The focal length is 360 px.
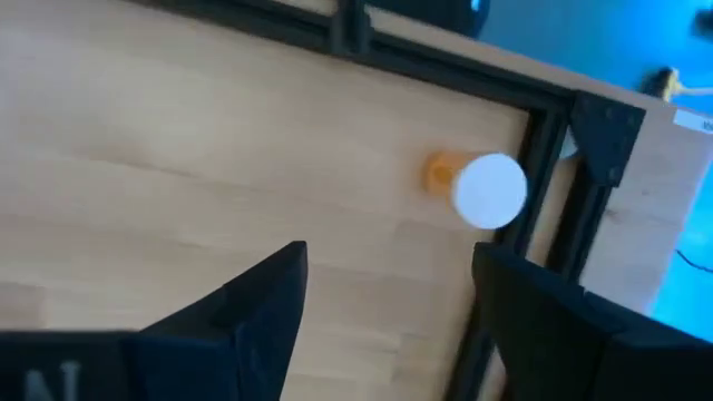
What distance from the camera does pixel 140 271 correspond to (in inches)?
9.81

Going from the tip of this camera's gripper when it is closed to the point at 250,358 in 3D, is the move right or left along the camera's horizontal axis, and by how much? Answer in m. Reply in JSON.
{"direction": "left", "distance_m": 0.030}

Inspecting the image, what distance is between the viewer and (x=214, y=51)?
0.748ft

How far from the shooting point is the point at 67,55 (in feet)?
0.706

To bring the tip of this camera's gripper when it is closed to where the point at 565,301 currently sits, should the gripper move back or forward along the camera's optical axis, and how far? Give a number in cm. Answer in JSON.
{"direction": "back", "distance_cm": 4.1}

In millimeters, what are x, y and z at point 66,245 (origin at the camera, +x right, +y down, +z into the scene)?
(-194, 32, 238)

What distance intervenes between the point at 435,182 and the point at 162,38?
0.199 m

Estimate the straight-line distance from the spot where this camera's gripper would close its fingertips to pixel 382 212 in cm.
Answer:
16.0

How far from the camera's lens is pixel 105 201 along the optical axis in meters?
0.236

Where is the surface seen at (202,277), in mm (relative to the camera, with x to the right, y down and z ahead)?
(-111, 57, 257)

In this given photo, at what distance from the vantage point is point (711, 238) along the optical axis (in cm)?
50.5

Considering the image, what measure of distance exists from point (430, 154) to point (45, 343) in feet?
0.820

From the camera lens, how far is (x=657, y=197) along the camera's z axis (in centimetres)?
31.1

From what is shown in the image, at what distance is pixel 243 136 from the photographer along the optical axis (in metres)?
0.241

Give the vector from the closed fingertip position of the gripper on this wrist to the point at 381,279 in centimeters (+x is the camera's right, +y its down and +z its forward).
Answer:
(0.9, 4.4, 17.1)

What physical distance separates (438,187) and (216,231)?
0.515 feet

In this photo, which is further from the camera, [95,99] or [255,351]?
[95,99]

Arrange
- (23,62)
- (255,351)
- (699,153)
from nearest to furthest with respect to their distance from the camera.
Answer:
1. (255,351)
2. (23,62)
3. (699,153)

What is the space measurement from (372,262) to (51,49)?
0.246 m

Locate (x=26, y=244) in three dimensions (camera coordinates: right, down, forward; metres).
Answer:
(-0.216, 0.030, 0.233)

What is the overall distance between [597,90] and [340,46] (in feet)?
0.671

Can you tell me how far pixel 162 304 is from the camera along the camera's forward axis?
25.6 centimetres

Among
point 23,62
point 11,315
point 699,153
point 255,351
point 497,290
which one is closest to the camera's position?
point 255,351

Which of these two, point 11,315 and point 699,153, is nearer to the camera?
point 11,315

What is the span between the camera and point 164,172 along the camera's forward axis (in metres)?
0.238

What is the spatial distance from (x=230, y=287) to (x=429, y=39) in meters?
0.229

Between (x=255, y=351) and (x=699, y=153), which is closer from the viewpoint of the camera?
(x=255, y=351)
